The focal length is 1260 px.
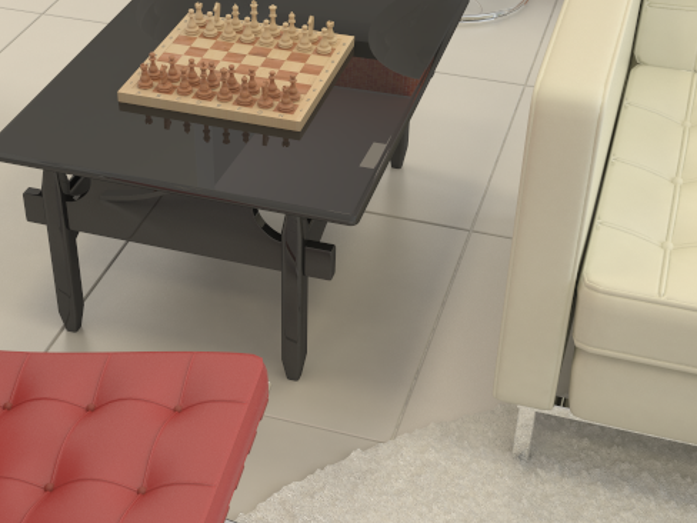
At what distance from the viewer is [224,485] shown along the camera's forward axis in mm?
1630

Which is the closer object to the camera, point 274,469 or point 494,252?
point 274,469

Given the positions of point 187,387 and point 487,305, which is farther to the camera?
point 487,305

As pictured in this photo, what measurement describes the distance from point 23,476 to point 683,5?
151cm

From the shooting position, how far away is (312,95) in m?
2.36

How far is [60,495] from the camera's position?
164cm

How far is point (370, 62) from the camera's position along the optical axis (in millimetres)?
2520

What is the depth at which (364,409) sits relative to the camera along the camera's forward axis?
2320 mm

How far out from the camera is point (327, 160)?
222 cm

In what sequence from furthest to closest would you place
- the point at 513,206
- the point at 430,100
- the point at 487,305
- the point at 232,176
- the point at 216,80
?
the point at 430,100
the point at 513,206
the point at 487,305
the point at 216,80
the point at 232,176

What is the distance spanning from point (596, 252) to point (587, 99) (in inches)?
12.0

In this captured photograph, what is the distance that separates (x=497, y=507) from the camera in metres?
2.12

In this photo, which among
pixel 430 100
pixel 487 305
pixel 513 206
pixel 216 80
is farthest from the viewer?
pixel 430 100

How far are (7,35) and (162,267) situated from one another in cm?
122

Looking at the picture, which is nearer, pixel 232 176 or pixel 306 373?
pixel 232 176

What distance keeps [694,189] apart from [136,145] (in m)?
0.96

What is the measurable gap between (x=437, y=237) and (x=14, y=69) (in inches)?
51.9

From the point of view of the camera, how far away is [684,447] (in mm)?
2260

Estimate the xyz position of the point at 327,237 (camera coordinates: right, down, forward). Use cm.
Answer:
(-5, -5, 276)

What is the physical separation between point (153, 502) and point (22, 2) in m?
2.45

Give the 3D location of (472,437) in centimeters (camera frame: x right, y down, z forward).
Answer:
(22, 31, 225)

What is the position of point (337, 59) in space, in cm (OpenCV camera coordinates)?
(-2, -39, 248)

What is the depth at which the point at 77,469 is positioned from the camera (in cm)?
167
